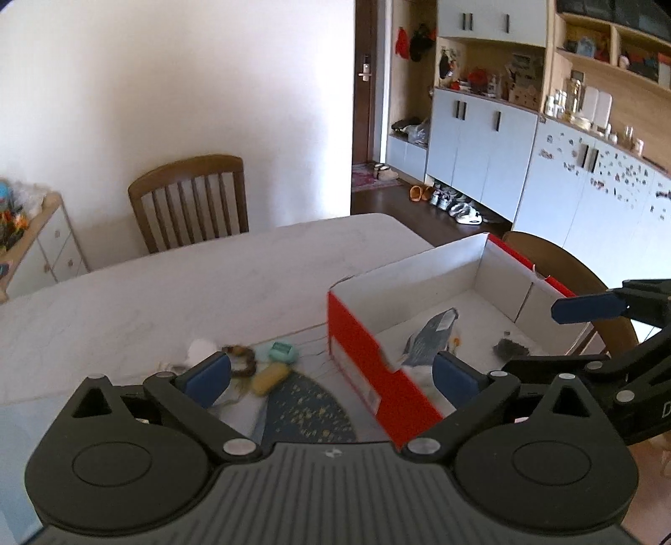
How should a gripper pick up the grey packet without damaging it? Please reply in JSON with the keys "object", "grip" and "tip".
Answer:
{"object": "grey packet", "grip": "gentle pinch", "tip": "Take it by an edge and lift slowly, as it looks soft and could crumple."}
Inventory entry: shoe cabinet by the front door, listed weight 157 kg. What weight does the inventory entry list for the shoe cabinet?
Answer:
The entry lists a weight of 157 kg.
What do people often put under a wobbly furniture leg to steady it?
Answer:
A folded piece of paper
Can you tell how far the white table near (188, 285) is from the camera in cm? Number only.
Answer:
50.0
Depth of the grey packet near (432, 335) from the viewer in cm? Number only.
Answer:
35.2
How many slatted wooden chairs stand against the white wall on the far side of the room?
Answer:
Just one
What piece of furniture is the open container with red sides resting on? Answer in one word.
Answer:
Table
